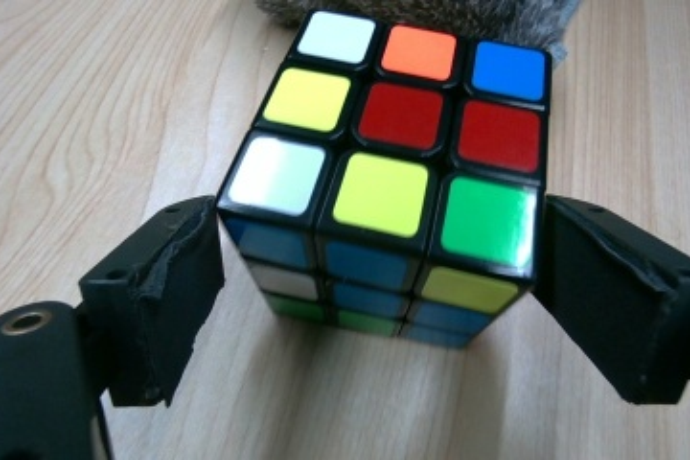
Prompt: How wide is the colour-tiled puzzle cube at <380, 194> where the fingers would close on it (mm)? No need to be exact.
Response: 55 millimeters.

